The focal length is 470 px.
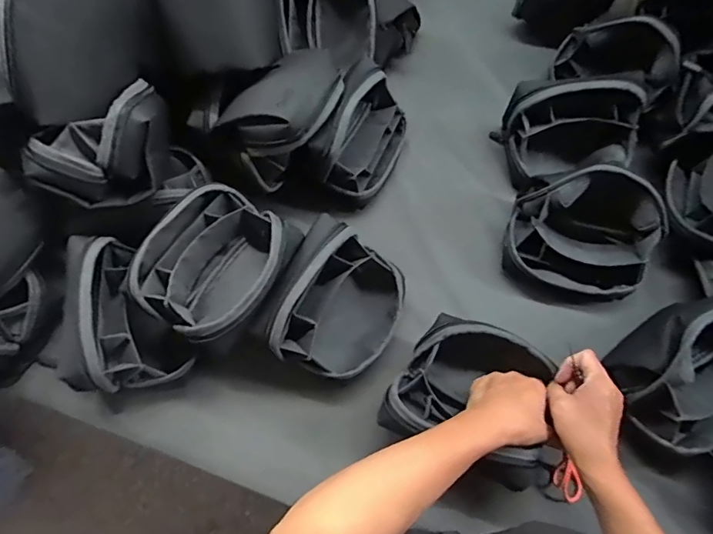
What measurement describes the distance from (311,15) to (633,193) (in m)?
0.488

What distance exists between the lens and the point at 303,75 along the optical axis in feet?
1.780

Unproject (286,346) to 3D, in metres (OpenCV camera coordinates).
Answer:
(-0.077, 0.087, 0.516)

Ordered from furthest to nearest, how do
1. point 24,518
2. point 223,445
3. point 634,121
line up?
point 24,518 → point 634,121 → point 223,445

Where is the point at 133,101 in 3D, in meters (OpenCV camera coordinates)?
(-0.236, -0.176, 0.498)

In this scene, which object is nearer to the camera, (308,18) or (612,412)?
(612,412)

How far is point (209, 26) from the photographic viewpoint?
53.1cm

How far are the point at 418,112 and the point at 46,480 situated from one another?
1445mm

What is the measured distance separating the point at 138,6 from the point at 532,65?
1.829 ft

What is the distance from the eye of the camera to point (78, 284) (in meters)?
0.495

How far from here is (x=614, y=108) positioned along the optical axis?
1.941 feet

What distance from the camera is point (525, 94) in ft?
1.992

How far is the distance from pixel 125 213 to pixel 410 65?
0.486m

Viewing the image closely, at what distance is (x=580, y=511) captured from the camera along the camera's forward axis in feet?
1.680

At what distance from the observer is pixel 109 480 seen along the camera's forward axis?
1.343 m

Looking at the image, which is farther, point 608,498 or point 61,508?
point 61,508

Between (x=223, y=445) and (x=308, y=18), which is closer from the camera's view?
(x=223, y=445)

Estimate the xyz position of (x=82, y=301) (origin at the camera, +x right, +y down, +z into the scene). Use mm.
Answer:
(-281, 35, 484)

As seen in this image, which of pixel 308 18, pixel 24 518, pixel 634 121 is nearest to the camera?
pixel 634 121

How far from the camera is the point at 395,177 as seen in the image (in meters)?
0.683

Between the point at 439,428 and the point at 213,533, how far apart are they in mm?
1098

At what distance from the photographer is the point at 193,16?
52.2 centimetres

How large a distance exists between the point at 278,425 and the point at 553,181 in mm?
428
